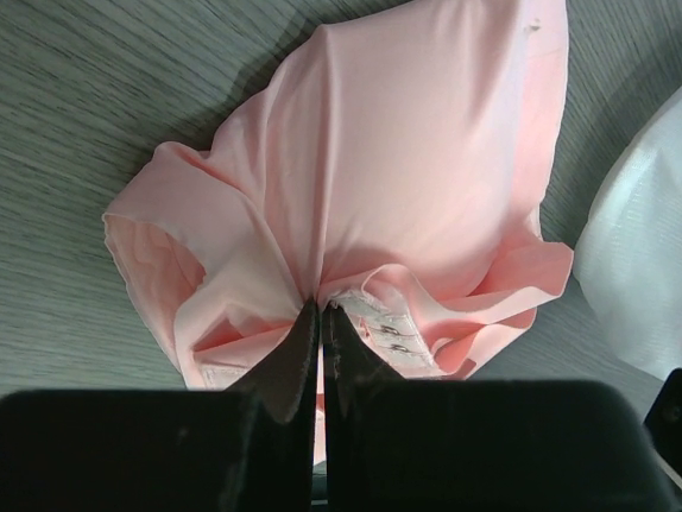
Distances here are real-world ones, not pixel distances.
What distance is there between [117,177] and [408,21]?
91mm

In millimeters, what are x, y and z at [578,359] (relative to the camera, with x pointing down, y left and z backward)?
(79, -182, -358)

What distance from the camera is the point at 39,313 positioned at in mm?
130

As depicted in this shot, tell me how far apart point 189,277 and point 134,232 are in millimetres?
20

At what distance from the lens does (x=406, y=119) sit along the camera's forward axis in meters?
0.137

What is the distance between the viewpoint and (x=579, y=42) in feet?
0.604

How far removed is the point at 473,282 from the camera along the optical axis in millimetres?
177

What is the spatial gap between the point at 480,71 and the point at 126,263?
11.8 cm

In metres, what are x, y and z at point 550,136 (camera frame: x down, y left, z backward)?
(-0.044, -0.077, -0.170)

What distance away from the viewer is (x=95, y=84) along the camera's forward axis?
10.9 centimetres

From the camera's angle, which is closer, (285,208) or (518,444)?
(518,444)

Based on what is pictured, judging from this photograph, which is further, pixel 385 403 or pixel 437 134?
pixel 437 134

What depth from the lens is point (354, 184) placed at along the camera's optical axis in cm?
13.8

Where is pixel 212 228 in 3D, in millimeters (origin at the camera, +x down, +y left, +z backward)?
(-7, 35, -126)

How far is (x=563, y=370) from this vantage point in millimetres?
355

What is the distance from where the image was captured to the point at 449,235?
159 mm

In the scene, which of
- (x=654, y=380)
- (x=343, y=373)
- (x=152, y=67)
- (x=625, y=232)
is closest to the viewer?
(x=343, y=373)

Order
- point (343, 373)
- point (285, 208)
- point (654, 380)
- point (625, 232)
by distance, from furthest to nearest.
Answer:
point (654, 380)
point (625, 232)
point (285, 208)
point (343, 373)

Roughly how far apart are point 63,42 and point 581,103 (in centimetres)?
19.7

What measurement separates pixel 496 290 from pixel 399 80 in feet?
0.290

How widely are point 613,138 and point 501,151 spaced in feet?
0.367

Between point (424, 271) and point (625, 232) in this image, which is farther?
point (625, 232)

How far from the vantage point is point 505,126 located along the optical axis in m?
0.153
